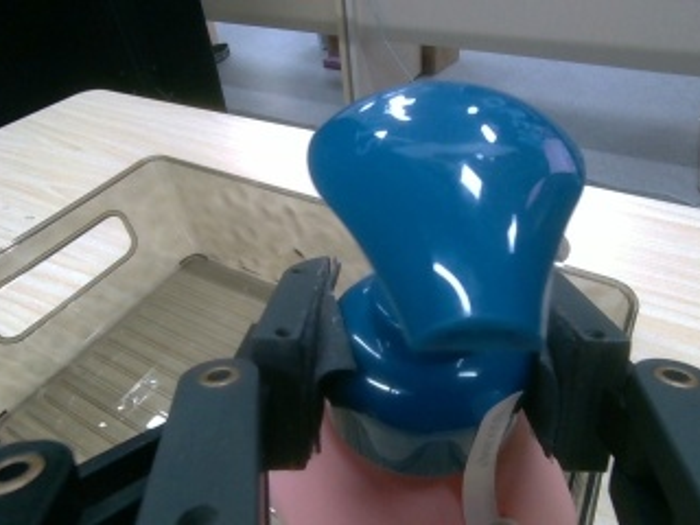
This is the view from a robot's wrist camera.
**Check whether the surface at (75, 75) lies at a greater depth than the surface at (528, 82).**
nope

**Let me know the depth of the surface at (132, 200).**
From the viewpoint of this photo, the surface at (132, 200) is 0.28m away.

**How far apart are the surface at (132, 200) and the surface at (528, 82) in real space, point to point?**
The 3D distance between the surface at (132, 200) and the surface at (528, 82) comes to 2.14m.

**farther from camera: the surface at (77, 254) or the surface at (134, 287)?**
Of the surface at (77, 254) and the surface at (134, 287), the one farther from the camera is the surface at (77, 254).

**If I'm looking through this camera, how far away is the surface at (532, 68)?**
In camera coordinates, the surface at (532, 68) has a depth of 2.15m.

**If I'm looking through this camera, how far away is the surface at (626, 84)?**
From the lens, the surface at (626, 84) is about 1.96m away.

